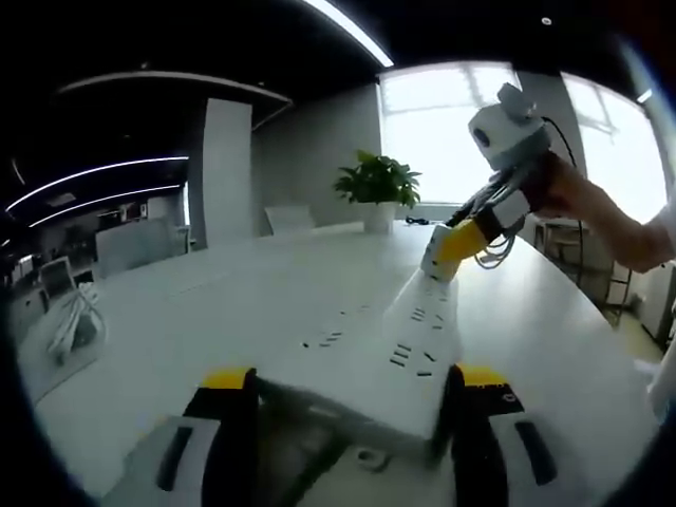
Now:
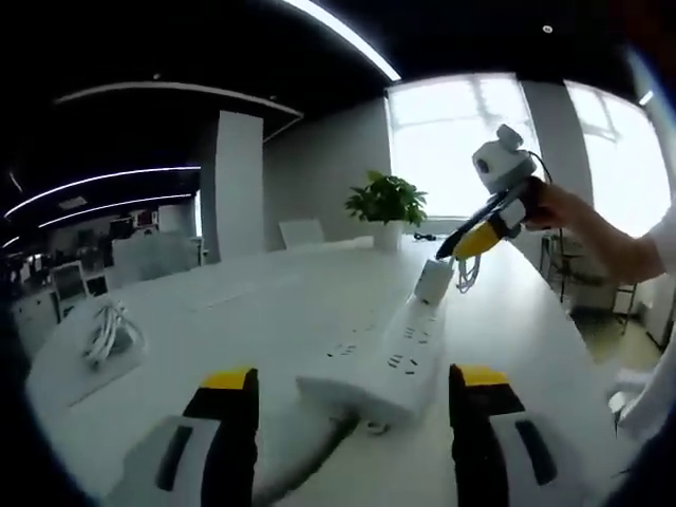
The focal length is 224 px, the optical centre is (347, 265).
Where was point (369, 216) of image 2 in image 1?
[359, 197]
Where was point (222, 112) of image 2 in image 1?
[210, 100]
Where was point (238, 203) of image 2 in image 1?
[226, 191]
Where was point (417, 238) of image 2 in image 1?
[409, 222]
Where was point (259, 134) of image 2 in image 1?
[247, 122]
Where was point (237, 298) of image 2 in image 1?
[212, 283]
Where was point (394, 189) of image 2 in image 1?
[386, 170]
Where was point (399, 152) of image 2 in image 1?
[391, 138]
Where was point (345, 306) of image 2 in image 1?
[333, 289]
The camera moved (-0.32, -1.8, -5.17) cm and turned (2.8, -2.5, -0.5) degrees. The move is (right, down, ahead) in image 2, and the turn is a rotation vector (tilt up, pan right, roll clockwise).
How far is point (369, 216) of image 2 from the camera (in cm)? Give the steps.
In image 1: (359, 197)
Lens distortion: small
With the camera's turn undone = (359, 197) rotated by (-2.8, 2.5, 0.5) degrees = (369, 209)
Shift in y = 209 - 216 = -7 px, too small to triangulate
Estimated depth ≈ 100.9 cm
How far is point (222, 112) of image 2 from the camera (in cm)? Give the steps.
In image 1: (210, 100)
Lens distortion: too large to triangulate
Estimated depth ≈ 204.7 cm
